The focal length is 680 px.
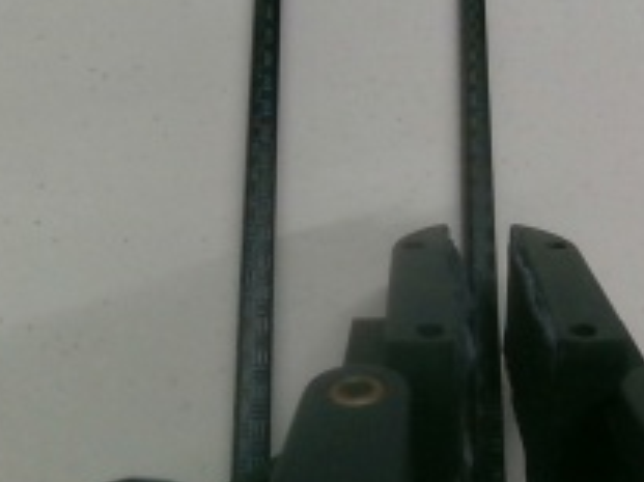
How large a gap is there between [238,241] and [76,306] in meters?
0.025

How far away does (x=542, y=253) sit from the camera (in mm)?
88

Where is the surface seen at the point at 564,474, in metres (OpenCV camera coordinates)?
(0.028, 0.027, 0.073)

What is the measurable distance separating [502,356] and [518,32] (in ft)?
0.247

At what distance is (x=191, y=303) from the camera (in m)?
0.107

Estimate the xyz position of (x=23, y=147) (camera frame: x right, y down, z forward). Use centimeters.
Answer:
(-4.6, -1.4, 11.2)

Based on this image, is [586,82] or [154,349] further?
[586,82]

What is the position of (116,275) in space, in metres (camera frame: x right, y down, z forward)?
(-0.030, 0.005, 0.107)

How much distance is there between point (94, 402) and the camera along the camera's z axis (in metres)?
0.100

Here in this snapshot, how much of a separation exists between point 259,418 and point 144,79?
0.060 meters

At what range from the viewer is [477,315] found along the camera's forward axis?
3.79 inches

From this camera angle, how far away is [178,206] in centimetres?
11.2

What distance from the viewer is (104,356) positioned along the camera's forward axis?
0.103m

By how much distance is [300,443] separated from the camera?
6.2 cm

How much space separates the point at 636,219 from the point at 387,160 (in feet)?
0.167

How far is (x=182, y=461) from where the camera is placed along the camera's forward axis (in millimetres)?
99

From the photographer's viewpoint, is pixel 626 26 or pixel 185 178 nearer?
pixel 185 178

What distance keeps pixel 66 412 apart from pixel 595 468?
71 mm

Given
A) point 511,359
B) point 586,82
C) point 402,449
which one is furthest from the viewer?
point 586,82

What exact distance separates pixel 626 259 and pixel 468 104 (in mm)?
43

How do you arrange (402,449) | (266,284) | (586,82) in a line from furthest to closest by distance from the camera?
(586,82), (266,284), (402,449)

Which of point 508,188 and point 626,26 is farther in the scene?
point 626,26

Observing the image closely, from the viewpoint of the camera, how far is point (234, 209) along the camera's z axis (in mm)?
114
